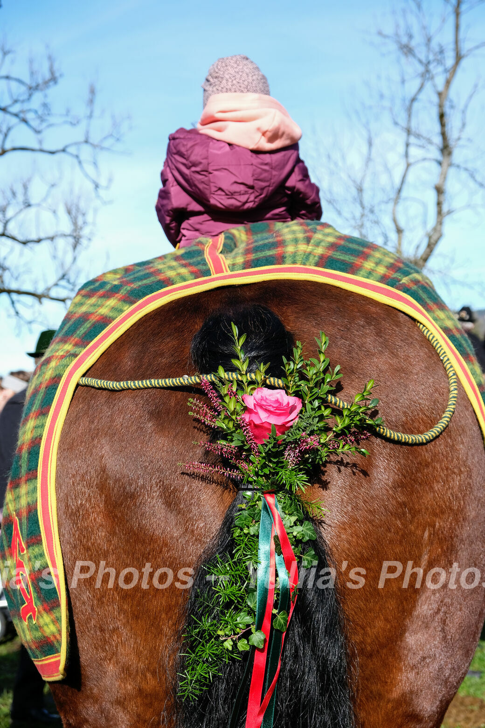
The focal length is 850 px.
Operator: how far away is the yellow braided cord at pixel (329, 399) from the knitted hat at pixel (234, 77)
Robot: 0.95 metres
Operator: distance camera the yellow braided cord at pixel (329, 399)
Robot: 1.33 metres
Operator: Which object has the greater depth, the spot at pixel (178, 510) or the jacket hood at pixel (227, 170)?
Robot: the jacket hood at pixel (227, 170)
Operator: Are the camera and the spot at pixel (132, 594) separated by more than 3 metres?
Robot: no
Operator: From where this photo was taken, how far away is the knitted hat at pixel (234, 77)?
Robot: 1.94 metres
